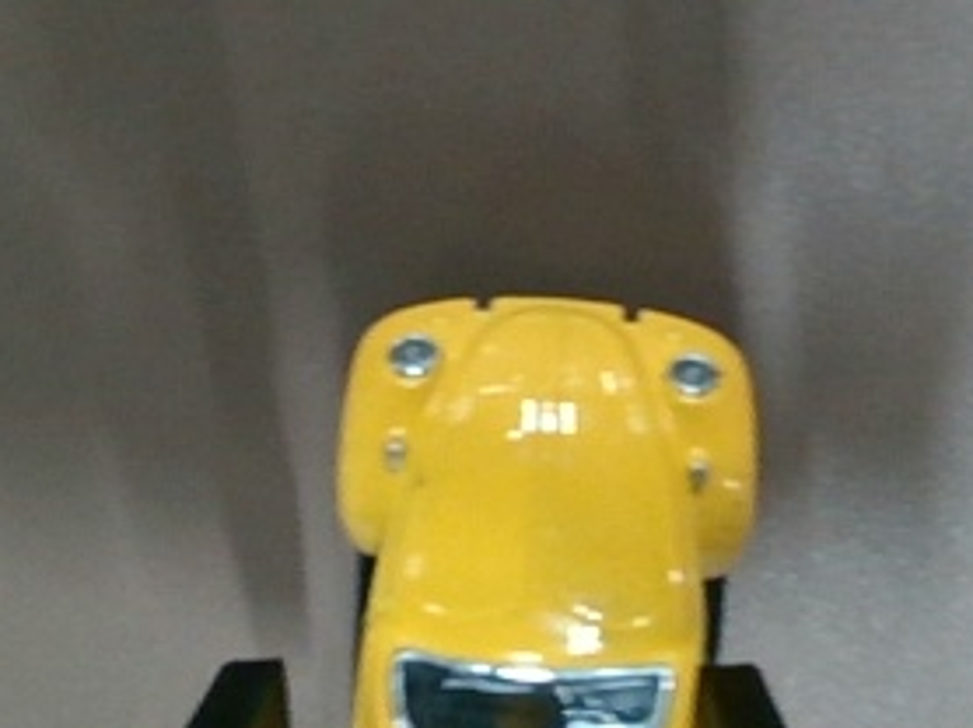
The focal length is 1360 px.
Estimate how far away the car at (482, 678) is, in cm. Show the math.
Actual span ≈ 3.5 cm
Endpoints: (355, 677), (695, 682)
Span in pixels = √((695 − 355)² + (682 − 677)²) = 340 px
Distance from the camera = focal length × actual span ÷ span in pixels = 1360 × 3.5 ÷ 340 = 14.0 cm
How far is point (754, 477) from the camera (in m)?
0.164
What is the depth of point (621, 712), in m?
0.136
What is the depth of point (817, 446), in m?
0.162
